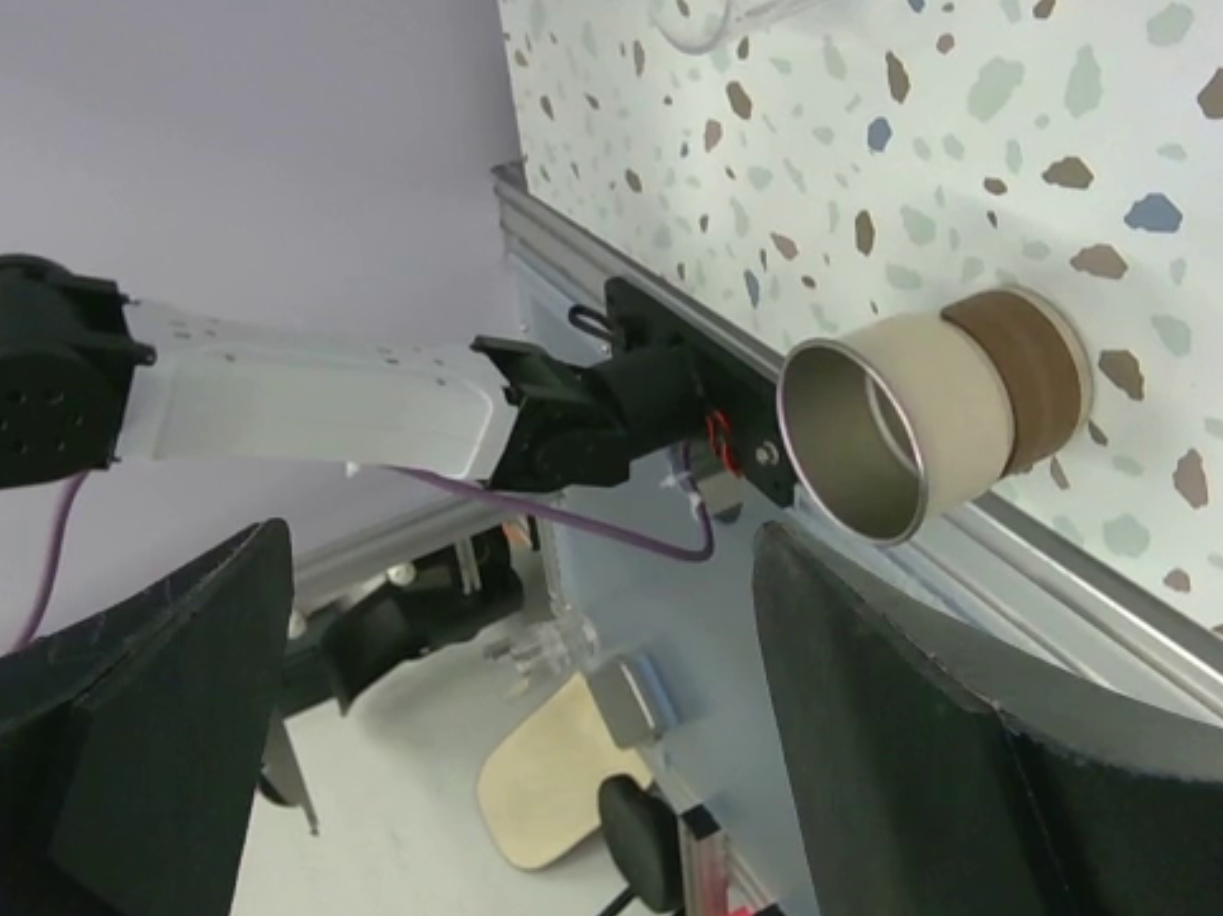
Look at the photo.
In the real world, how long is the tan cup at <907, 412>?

4.2 inches

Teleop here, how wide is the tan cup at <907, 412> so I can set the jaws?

2.6 inches

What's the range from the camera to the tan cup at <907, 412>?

12.6 inches

